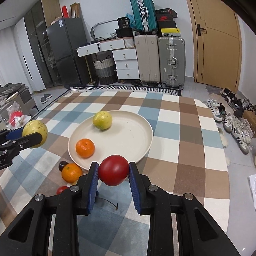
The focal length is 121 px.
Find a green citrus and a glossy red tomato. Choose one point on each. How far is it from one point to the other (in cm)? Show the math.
Green citrus: pixel (103, 120), depth ~ 29.2 cm
Glossy red tomato: pixel (113, 170), depth ~ 10.9 cm
Offset across the image ~ 7.5 cm
Depth offset = 29.2 - 10.9 = 18.3 cm
Distance = sqrt(offset across the image**2 + depth offset**2) = sqrt(7.5**2 + 18.3**2) = 19.8 cm
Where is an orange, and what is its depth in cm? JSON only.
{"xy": [85, 148], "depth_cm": 24.5}
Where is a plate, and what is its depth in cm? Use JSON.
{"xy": [132, 138], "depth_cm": 28.2}
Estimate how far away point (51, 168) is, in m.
0.259
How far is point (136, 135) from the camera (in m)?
0.285
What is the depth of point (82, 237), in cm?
14.1
